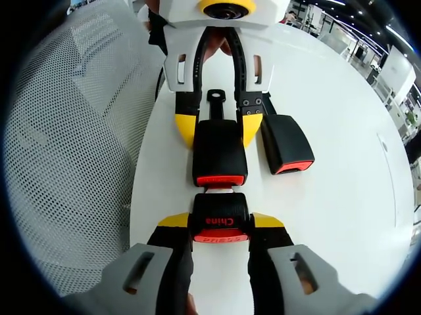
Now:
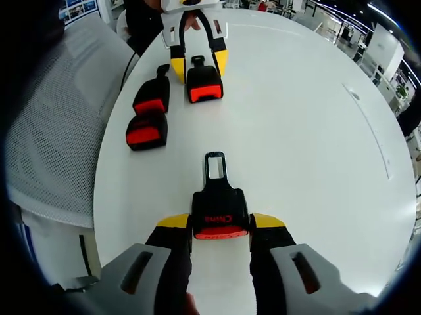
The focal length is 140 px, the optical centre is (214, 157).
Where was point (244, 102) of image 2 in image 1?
[320, 173]
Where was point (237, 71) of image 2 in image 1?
[307, 122]
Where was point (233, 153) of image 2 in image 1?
[310, 239]
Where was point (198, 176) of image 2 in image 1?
hidden
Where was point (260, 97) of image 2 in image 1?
[331, 166]
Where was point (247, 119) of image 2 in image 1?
[322, 198]
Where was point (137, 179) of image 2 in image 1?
[209, 272]
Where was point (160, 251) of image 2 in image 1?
on the gripper
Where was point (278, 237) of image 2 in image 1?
on the gripper
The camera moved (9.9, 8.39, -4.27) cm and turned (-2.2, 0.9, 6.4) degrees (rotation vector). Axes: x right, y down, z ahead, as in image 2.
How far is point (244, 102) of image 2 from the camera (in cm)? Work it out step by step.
Match in image 1: (320, 173)
Lens distortion: too large to triangulate
Depth by eye ≈ 19.6 cm
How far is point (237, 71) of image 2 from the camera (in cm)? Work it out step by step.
Match in image 1: (307, 122)
Lens distortion: too large to triangulate
Depth by eye ≈ 23.2 cm
